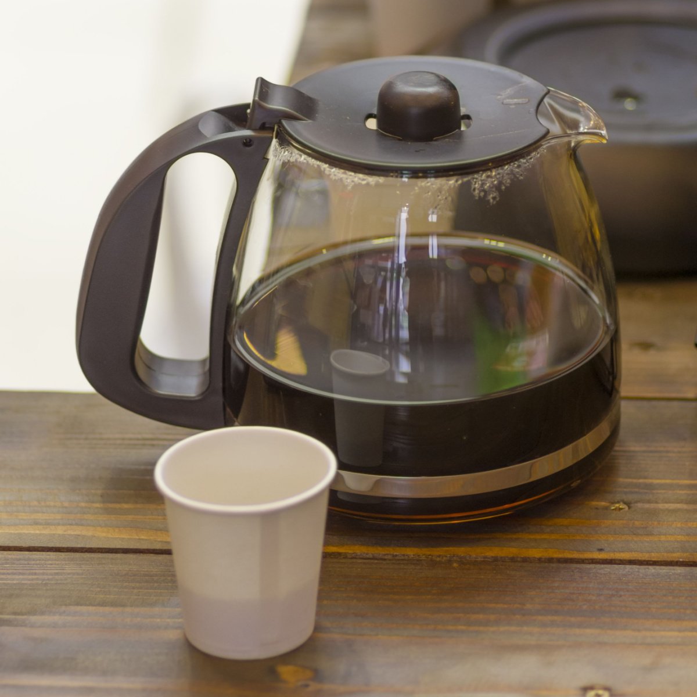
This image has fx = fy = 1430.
(1) Which is closer to the camera if you compare the cup rim and the black plastic handle at 135,269?
1: the cup rim 2: the black plastic handle
Solution: 1
(2) what's the real distance the white paper cup at 247,536 to the black plastic handle at 135,269
1: 3.4 in 2: 2.0 in 3: 5.7 in
Solution: 3
(3) The glass coffee carafe at 387,287 vs the white paper cup at 247,536: is the first one farther from the camera?
1: Yes 2: No
Solution: 1
(4) In this picture, how far from the camera is the black coffee maker lid at 409,112?
1: 42.8 in 2: 20.8 in 3: 29.8 in 4: 14.5 in
Solution: 2
